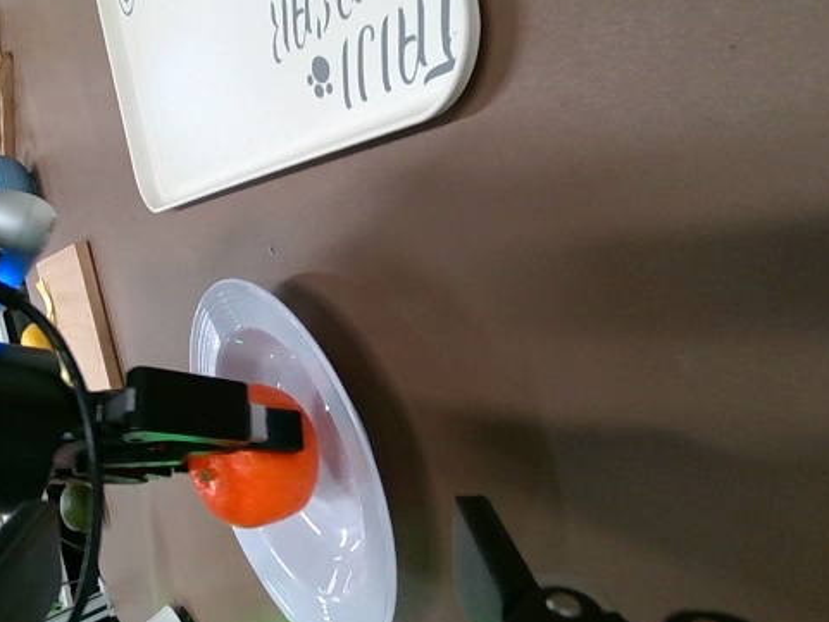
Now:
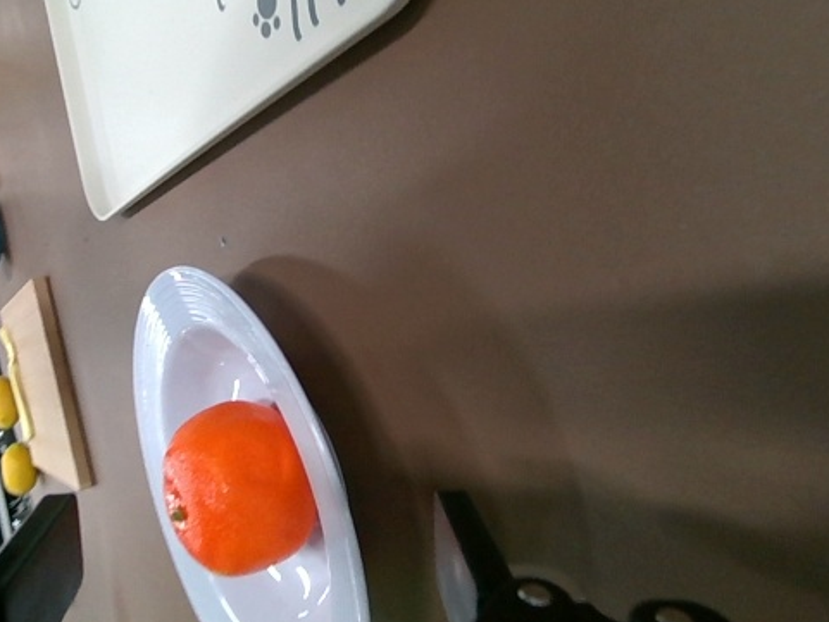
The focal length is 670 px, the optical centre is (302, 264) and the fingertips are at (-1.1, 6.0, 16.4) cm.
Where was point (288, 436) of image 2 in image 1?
[330, 422]
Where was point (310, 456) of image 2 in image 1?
[348, 437]
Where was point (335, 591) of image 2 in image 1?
[366, 544]
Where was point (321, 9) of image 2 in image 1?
[369, 90]
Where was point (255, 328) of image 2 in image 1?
[304, 336]
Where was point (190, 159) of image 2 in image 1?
[244, 181]
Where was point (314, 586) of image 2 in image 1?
[348, 538]
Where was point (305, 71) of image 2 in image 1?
[354, 136]
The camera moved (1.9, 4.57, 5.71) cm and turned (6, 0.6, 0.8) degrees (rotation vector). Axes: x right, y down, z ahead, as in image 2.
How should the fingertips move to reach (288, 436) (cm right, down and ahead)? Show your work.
In image 1: (330, 422)
Lens distortion: small
With the camera's turn undone = (330, 422) rotated by (-6, -0.6, -0.8) degrees = (326, 498)
Shift in y = 498 - 436 = 62 px
Pixels from centre = 498 - 264 = 234 px
Depth = (focal length × move down - pixels from centre × move ahead) / shift = (670 × 4.57 - 234 × 5.71) / 62 = (3061.9 - 1336.14) / 62 = 1725.76 / 62 = 27.8 cm
Right of the camera = (x - centre x) × depth / focal length = (288 - 302) × 27.8 / 670 = -0.6 cm
Down from the camera = (y - centre y) × depth / focal length = (436 - 264) × 27.8 / 670 = 7.1 cm
Offset = (right, down, depth) - fingertips = (-0.6, 7.1, 27.8) - (-1.1, 6.0, 16.4) = (0.5, 1.1, 11.4) cm
If I closed now, would that point be between the fingertips? no
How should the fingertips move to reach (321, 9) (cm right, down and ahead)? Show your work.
In image 1: (369, 90)
Lens distortion: small
With the camera's turn undone = (369, 90) rotated by (-6, -0.6, -0.8) degrees = (359, 162)
Shift in y = 162 - 9 = 153 px
Pixels from centre = 162 - 264 = -102 px
Depth = (focal length × move down - pixels from centre × move ahead) / shift = (670 × 4.57 - (-102) × 5.71) / 153 = (3061.9 - (-582.42)) / 153 = 3644.32 / 153 = 23.8 cm
Right of the camera = (x - centre x) × depth / focal length = (321 - 302) × 23.8 / 670 = 0.7 cm
Down from the camera = (y - centre y) × depth / focal length = (9 - 264) × 23.8 / 670 = -9.1 cm
Offset = (right, down, depth) - fingertips = (0.7, -9.1, 23.8) - (-1.1, 6.0, 16.4) = (1.8, -15.1, 7.4) cm
If I closed now, would that point be between the fingertips? no
